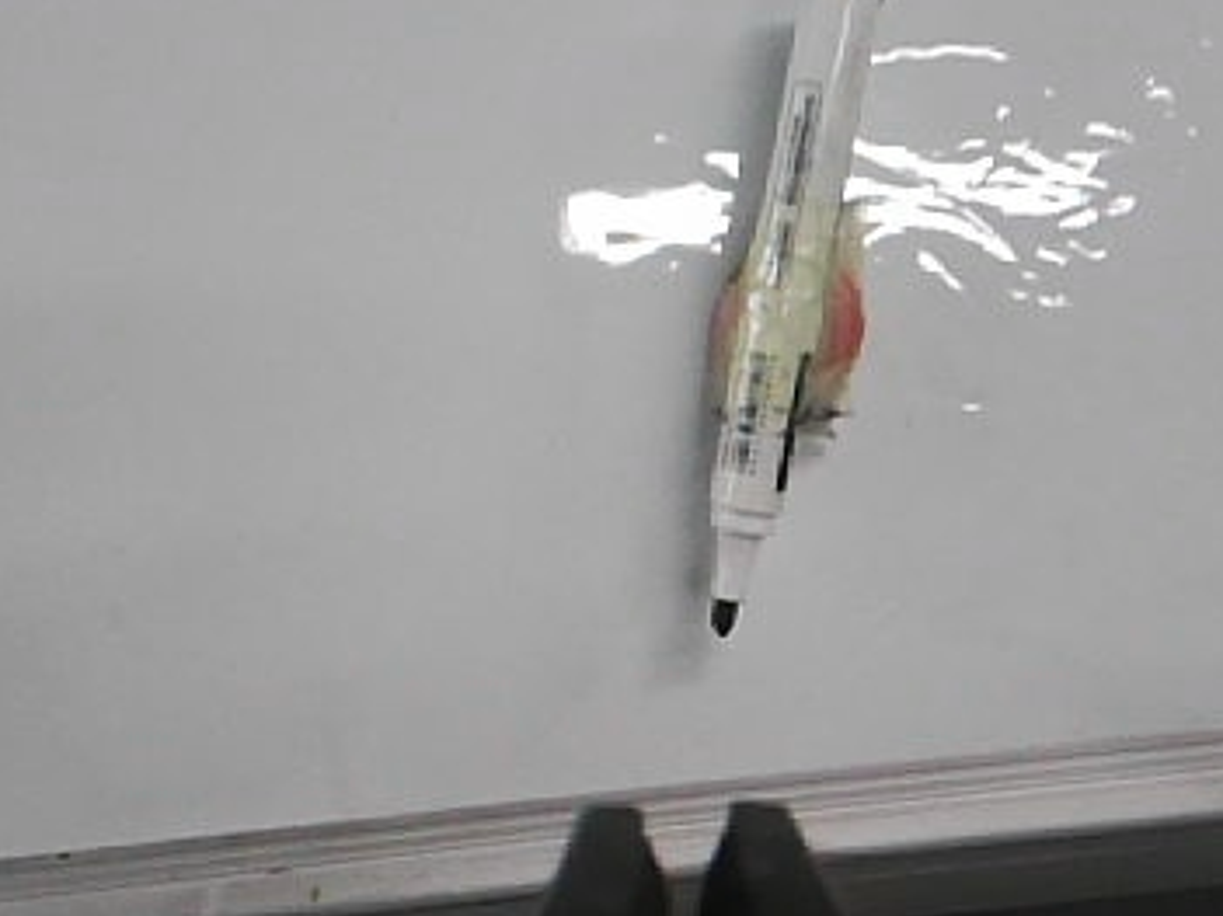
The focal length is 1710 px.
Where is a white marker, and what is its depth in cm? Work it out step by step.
Position in the image: (796, 231)
Edges: (740, 275), (826, 291)
Size in the image = √((826 − 740)² + (291 − 275)²) = 87 px
Real size ≈ 1.7 cm
Distance = focal length × real size / size in the image = 1710 × 1.7 / 87 = 33.4 cm
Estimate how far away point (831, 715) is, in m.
0.36
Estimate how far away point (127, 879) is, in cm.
34.1
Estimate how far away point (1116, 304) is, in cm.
35.8
